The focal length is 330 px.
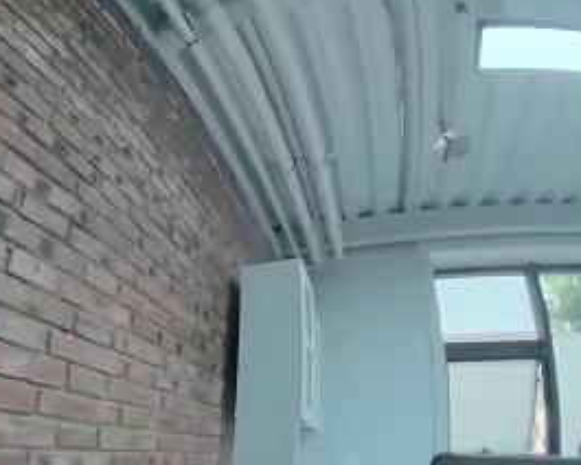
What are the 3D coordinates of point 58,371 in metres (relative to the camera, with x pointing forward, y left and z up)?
(0.457, 0.412, -0.232)

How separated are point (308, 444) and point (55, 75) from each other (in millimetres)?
2044

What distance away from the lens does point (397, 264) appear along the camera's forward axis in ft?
8.902

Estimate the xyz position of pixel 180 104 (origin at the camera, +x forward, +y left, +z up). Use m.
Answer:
(1.396, 0.414, 0.555)

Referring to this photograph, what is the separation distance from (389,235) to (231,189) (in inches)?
56.98

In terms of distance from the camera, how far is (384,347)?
236.2 cm

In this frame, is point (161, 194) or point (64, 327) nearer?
point (64, 327)

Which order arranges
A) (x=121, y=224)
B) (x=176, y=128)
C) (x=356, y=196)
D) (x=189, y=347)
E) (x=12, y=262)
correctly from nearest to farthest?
1. (x=12, y=262)
2. (x=121, y=224)
3. (x=189, y=347)
4. (x=176, y=128)
5. (x=356, y=196)

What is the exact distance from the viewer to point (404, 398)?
215.2 cm

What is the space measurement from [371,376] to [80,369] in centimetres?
212.6

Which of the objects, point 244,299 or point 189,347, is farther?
point 244,299

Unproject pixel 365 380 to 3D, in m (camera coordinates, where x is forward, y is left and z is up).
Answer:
(2.240, -0.565, -0.968)

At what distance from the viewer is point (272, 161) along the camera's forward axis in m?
1.887

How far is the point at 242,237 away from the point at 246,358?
0.738 metres

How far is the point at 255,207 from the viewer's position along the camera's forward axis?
2.187 meters

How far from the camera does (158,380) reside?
778 millimetres

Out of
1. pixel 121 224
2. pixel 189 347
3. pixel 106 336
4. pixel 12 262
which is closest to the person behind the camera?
pixel 12 262

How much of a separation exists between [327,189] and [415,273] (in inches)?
42.58

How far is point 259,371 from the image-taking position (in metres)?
1.195

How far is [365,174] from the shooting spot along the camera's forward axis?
255.1 cm

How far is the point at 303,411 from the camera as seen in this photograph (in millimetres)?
1126

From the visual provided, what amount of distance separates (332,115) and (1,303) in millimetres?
2019
